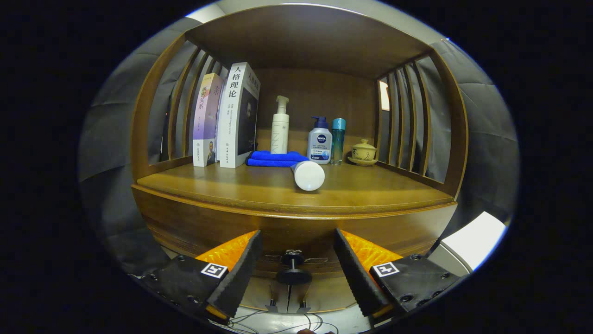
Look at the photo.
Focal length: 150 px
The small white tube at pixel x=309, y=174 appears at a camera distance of 17.5 cm.
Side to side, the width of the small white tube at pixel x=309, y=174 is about 3.5 cm.
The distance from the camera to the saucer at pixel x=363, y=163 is 39.4 cm.
